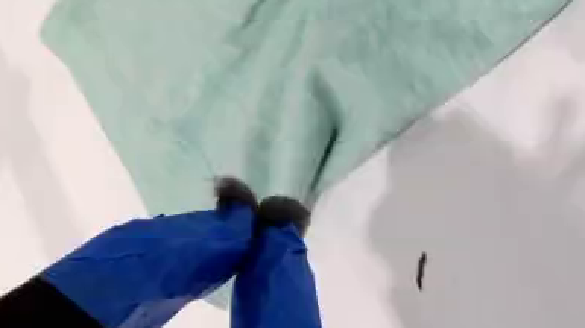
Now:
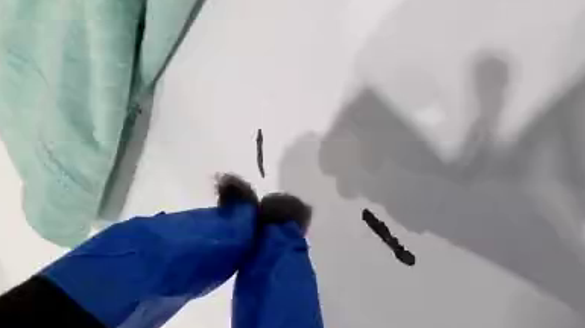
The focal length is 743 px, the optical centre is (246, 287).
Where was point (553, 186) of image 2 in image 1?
out of view
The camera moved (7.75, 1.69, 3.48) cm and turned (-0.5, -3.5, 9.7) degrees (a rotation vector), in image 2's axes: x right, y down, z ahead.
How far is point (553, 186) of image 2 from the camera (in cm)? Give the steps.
Same point in image 1: out of view, so can't triangulate
Estimated depth ≈ 12.8 cm
